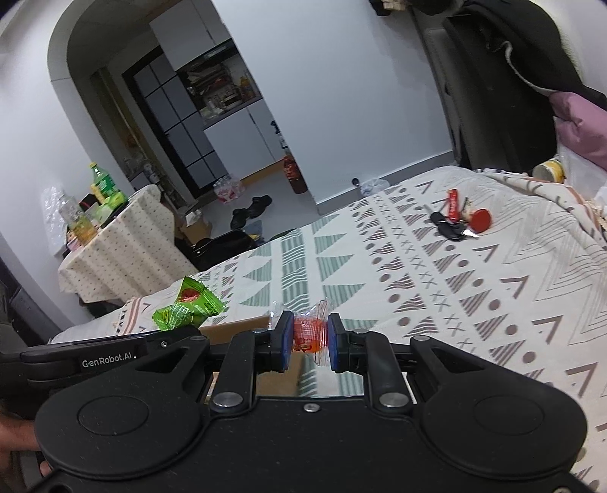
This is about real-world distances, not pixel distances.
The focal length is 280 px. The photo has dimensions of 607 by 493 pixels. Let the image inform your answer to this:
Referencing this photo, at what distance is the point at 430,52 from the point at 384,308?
145.8 centimetres

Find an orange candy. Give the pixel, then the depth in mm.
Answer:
(308,336), 126 mm

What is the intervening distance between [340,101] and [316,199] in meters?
0.597

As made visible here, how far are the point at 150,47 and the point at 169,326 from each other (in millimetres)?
3537

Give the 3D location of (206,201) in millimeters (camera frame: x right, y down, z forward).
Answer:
(-1172, -534, 2988)

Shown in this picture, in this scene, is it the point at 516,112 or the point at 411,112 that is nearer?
the point at 516,112

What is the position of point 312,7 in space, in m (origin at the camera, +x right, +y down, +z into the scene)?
(0.007, -1.216, 1.032)

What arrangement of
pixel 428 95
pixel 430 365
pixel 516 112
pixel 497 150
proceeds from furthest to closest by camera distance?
pixel 428 95
pixel 497 150
pixel 516 112
pixel 430 365

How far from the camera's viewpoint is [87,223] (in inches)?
31.29

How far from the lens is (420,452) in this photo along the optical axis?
3.9cm

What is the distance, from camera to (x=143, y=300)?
777 mm

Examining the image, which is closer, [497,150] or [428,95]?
[497,150]

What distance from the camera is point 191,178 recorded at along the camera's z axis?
3.212 metres

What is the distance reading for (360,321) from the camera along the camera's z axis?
407 mm

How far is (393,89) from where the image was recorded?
1.308 m

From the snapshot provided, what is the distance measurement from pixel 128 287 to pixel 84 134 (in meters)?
1.277

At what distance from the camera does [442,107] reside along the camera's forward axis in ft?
4.459

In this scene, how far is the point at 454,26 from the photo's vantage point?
0.428 metres
